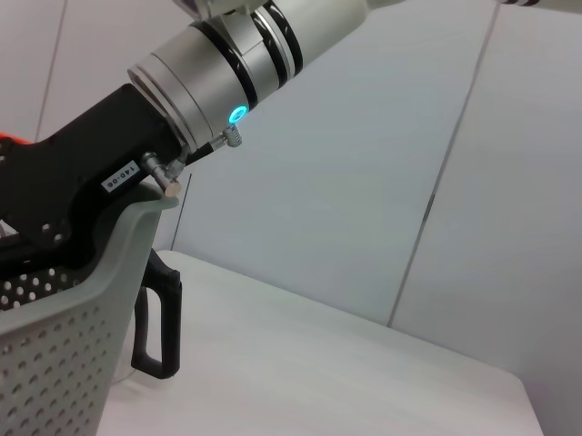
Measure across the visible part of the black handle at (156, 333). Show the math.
Physical span ≈ 10.0 cm
Edges: (154, 377), (162, 261)
Apparent span = sqrt((162 - 154)^2 + (377 - 261)^2) = 116 px
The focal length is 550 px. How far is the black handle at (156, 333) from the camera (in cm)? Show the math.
Depth = focal length * physical span / apparent span = 550 * 10.0 / 116 = 47.4 cm
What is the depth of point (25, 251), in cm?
28.5
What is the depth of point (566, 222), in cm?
80.1
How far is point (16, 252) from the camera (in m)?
0.286
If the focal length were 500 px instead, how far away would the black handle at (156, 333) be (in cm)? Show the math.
Depth = focal length * physical span / apparent span = 500 * 10.0 / 116 = 43.1 cm
